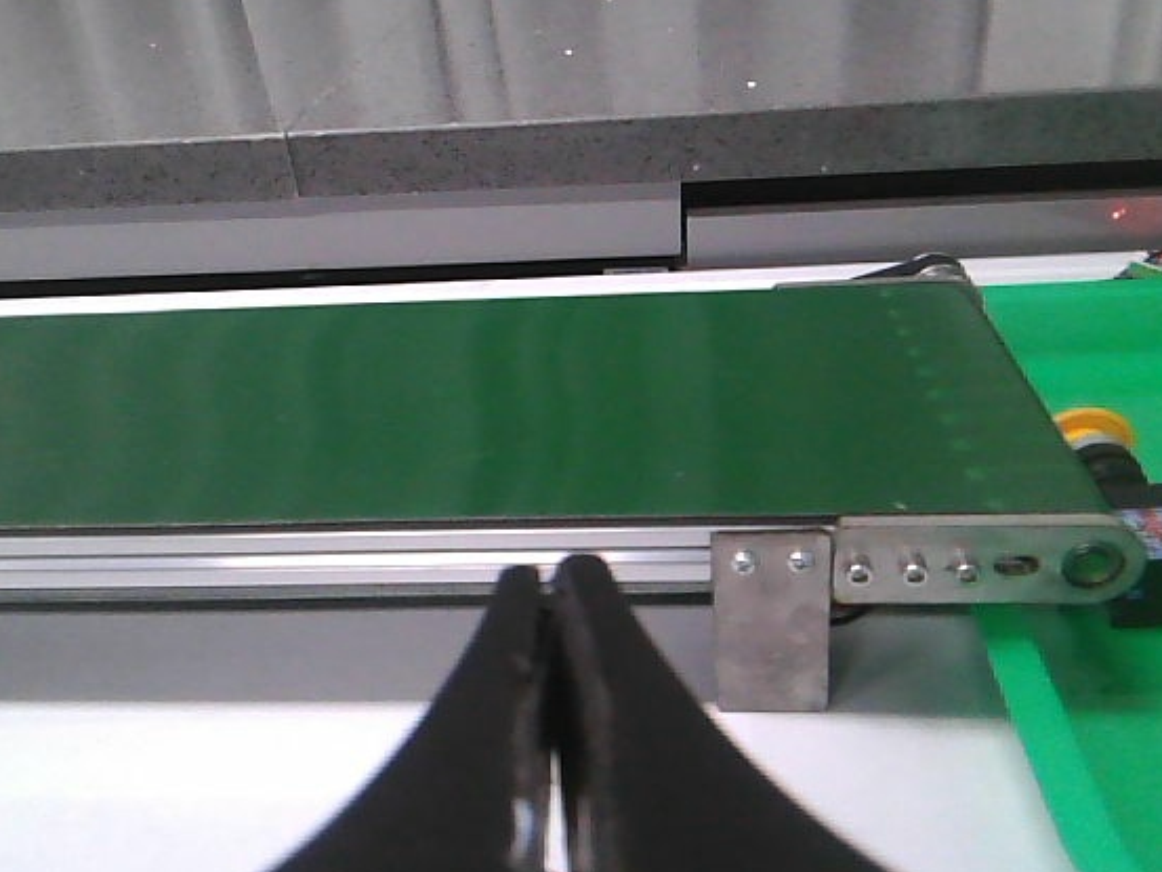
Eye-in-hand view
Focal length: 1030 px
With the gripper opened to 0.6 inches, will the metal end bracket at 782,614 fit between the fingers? No
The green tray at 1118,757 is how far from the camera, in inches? The camera is 11 inches from the green tray at 1118,757.
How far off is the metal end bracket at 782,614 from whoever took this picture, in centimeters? The camera is 28 centimeters from the metal end bracket at 782,614.
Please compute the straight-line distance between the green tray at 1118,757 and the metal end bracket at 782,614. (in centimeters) 9 centimeters
